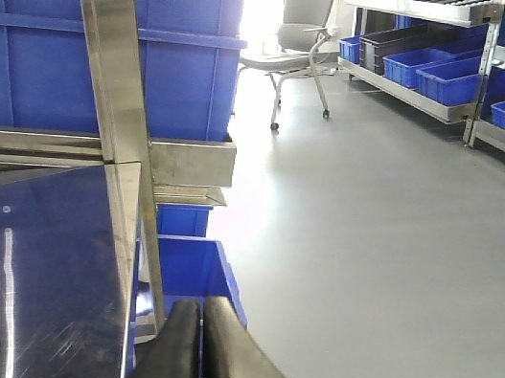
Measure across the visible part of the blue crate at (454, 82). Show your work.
Actual size ≈ 37.6 cm
Opposite edges: (419, 88), (480, 79)
Size in the image = √((480 - 419)² + (88 - 79)²) = 62 px
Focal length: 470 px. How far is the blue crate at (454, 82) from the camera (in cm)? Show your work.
Depth = focal length × actual size / size in the image = 470 × 37.6 / 62 = 285.0 cm
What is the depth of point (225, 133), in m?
0.775
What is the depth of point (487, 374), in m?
1.324
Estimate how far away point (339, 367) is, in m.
1.364
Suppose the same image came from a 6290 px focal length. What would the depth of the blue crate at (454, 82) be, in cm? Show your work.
Depth = focal length × actual size / size in the image = 6290 × 37.6 / 62 = 3814.6 cm
